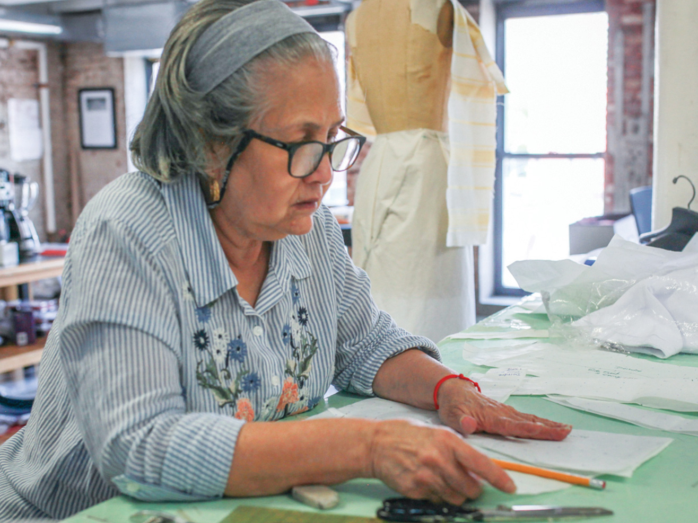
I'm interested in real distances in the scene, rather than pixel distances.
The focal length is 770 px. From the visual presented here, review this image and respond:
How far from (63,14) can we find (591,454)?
7.09 metres

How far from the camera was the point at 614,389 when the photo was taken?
132 centimetres

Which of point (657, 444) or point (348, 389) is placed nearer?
point (657, 444)

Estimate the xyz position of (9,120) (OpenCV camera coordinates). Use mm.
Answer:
(-3214, -1334, 7344)

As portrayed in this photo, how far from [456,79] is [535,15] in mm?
3856

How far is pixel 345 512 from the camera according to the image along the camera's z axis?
853 millimetres

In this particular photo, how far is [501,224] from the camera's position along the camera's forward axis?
21.2 feet

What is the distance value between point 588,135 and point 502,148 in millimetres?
690

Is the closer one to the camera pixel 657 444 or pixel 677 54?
pixel 657 444

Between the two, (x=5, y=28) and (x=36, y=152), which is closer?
(x=5, y=28)

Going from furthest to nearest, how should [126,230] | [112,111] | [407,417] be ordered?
[112,111] > [407,417] > [126,230]

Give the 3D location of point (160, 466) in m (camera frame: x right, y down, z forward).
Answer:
(-0.21, 0.23, 0.88)

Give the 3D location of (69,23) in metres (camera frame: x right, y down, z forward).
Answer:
(-2.51, -2.13, 6.97)

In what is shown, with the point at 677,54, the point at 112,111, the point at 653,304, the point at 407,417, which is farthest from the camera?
the point at 112,111

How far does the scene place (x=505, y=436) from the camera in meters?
1.10

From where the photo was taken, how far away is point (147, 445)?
0.89m

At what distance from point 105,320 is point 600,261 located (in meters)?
1.24

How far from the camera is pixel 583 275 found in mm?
1783

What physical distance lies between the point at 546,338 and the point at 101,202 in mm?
1059

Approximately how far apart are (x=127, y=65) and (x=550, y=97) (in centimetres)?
399

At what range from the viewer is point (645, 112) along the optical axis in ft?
18.2

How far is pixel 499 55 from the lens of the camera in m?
6.24

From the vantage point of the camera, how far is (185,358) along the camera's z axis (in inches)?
41.4
